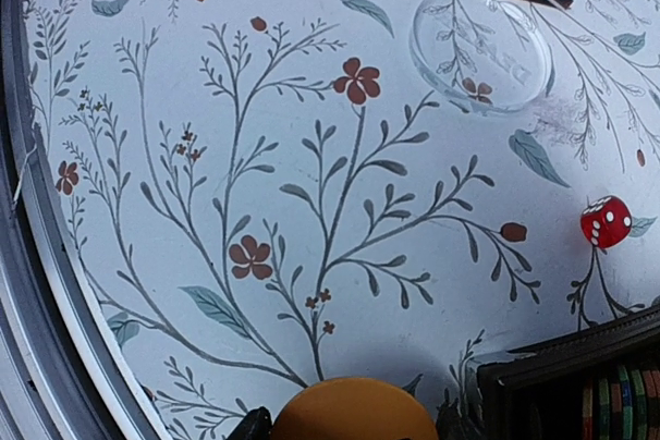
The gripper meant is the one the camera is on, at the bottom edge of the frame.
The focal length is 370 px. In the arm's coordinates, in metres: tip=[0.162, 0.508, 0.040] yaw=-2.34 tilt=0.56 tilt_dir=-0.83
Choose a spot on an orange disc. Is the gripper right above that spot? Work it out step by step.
Orange disc: at (356, 439)
Spot straight below the gripper: (355, 426)
Offset right in the picture ≈ 0.000 m
Offset up in the picture ≈ 0.000 m
Picture right, in the arm's axes = (cos(yaw), sin(yaw)) = (cos(-2.34), sin(-2.34)) = (-0.696, -0.718)
Picture up, in the arm's axes = (-sin(yaw), cos(yaw)) = (0.718, -0.696)
Move = offset right × picture right + offset up × picture up = 0.000 × (-0.696, -0.718) + 0.000 × (0.718, -0.696) = (0.000, 0.000) m
Goal = tip + move = (0.162, 0.508) + (0.000, 0.000) = (0.162, 0.508) m
Length of the move = √(0.000² + 0.000²) = 0.000 m
Lined up (within 0.02 m)? 0.000 < 0.02, so yes
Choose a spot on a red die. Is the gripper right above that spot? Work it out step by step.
Red die: at (606, 219)
Spot straight below the gripper: (355, 426)
Offset right in the picture ≈ 0.096 m
Offset up in the picture ≈ 0.059 m
Picture right, in the arm's axes = (cos(yaw), sin(yaw)) = (cos(-2.34), sin(-2.34)) = (-0.696, -0.718)
Picture up, in the arm's axes = (-sin(yaw), cos(yaw)) = (0.718, -0.696)
Move = offset right × picture right + offset up × picture up = 0.096 × (-0.696, -0.718) + 0.059 × (0.718, -0.696) = (-0.024, -0.110) m
Goal = tip + move = (0.162, 0.508) + (-0.024, -0.110) = (0.138, 0.398) m
Length of the move = √((-0.024)² + (-0.110)²) = 0.113 m
Lined up (within 0.02 m)? 0.113 ≥ 0.02, so no
